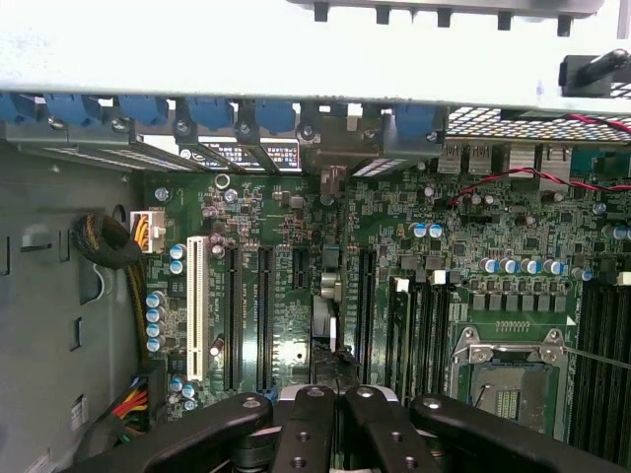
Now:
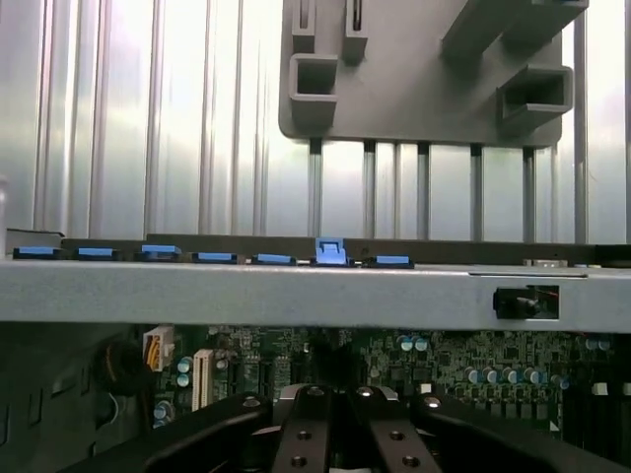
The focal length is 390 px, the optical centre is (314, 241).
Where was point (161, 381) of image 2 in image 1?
[152, 270]
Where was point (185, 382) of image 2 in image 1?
[179, 269]
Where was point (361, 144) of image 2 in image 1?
[373, 9]
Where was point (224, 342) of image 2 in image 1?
[220, 228]
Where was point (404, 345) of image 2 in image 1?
[417, 231]
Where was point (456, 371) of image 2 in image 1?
[472, 263]
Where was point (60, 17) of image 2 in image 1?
out of view
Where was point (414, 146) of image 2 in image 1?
[434, 13]
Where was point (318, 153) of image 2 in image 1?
[324, 20]
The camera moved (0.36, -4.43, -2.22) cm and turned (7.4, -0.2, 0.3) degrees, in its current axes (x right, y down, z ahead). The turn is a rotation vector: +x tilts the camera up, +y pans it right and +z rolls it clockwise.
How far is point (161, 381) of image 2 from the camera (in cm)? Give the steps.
Same point in image 1: (152, 270)
Lens distortion: small
With the camera's turn undone = (152, 270) rotated by (-7.4, 0.2, -0.3) degrees = (151, 322)
Disparity in y = 322 - 381 = -59 px
Pixels from centre = 322 - 241 = 81 px
Depth = (focal length · move down - pixels from centre · move ahead) / disparity = (390 · (-4.43) - 81 · (-2.22)) / (-59) = (-1727.7 - (-179.82)) / (-59) = -1547.88 / (-59) = 26.2 cm
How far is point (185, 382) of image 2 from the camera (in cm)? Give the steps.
Same point in image 1: (179, 269)
Lens distortion: small
With the camera's turn undone = (179, 269) rotated by (-7.4, 0.2, -0.3) degrees = (178, 321)
Disparity in y = 321 - 382 = -61 px
Pixels from centre = 321 - 241 = 80 px
Depth = (focal length · move down - pixels from centre · move ahead) / disparity = (390 · (-4.43) - 80 · (-2.22)) / (-61) = (-1727.7 - (-177.6)) / (-61) = -1550.1 / (-61) = 25.4 cm
